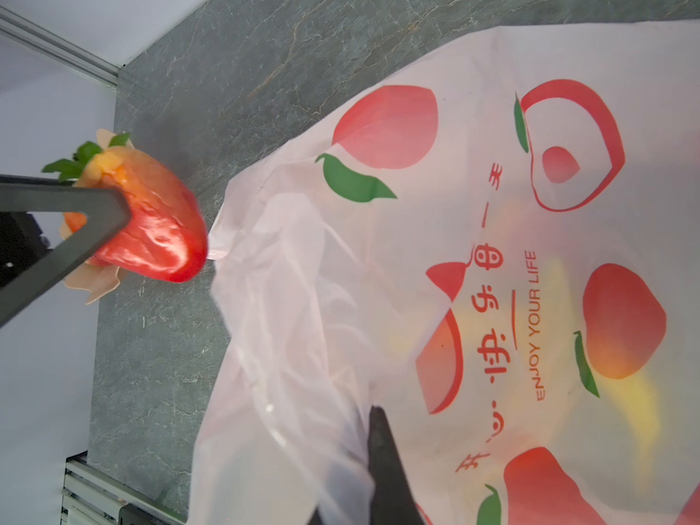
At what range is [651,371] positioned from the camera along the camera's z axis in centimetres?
17.2

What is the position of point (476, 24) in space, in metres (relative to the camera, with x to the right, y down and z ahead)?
(0.109, -0.191, 0.259)

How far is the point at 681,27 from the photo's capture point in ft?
0.611

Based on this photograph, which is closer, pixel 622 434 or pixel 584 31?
pixel 622 434

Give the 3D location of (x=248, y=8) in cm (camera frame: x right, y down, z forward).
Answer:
(-14.1, -32.9, 42.7)

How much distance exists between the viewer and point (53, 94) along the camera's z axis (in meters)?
0.594

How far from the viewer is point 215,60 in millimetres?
456

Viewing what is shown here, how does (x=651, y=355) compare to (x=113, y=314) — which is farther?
(x=113, y=314)

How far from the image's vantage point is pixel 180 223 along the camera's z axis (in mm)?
148

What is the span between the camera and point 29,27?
564 millimetres

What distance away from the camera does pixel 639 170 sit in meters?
0.187

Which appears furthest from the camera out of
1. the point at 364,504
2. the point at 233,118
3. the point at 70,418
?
the point at 70,418

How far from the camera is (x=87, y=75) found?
2.088 feet

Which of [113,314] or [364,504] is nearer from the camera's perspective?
[364,504]

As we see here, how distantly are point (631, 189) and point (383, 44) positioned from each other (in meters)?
0.245

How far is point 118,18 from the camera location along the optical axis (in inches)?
22.15

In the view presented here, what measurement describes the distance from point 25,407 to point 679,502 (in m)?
0.833

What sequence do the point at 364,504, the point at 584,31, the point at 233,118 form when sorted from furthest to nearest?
the point at 233,118 > the point at 584,31 > the point at 364,504

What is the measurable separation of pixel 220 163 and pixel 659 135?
44.2 centimetres

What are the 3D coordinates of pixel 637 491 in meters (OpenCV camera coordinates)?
(0.154, 0.114, 0.165)

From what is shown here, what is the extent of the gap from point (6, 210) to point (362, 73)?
0.951 ft

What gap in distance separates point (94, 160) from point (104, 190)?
0.064 feet

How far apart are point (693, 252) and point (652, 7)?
6.17 inches
